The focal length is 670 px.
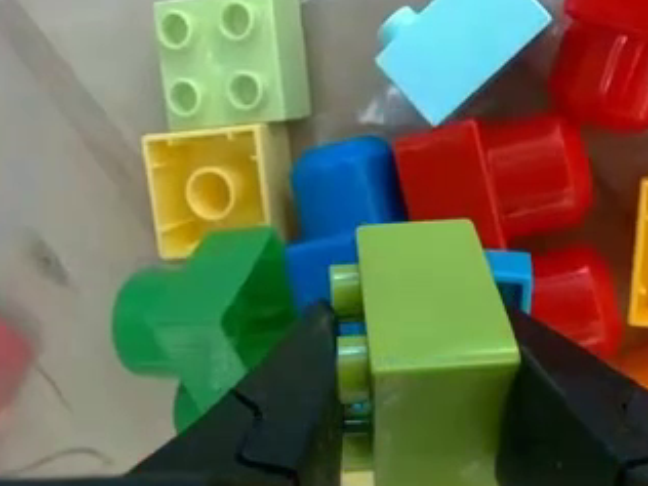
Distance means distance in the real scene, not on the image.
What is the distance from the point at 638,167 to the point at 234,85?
0.324ft

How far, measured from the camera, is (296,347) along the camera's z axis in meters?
0.088

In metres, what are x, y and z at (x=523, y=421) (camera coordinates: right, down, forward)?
(0.025, 0.022, 0.083)

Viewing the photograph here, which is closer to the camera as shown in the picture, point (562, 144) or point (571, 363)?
point (571, 363)

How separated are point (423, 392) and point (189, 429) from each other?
32 mm

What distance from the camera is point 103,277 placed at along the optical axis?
0.209 meters

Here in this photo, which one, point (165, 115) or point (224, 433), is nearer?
point (224, 433)

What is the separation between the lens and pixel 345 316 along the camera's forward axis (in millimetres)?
101

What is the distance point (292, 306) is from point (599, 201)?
0.259 ft

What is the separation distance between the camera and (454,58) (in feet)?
0.439

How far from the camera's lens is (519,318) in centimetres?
9.6

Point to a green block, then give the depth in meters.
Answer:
[433, 355], 0.084 meters

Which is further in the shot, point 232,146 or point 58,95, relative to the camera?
point 58,95

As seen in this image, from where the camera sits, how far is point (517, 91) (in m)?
0.161

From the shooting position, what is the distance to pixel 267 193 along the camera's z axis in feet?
0.526

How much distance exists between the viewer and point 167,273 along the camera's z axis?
0.160 meters

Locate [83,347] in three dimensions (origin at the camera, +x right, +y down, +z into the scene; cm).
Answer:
(-7.6, 3.3, 21.6)

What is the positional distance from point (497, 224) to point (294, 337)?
6.3 cm
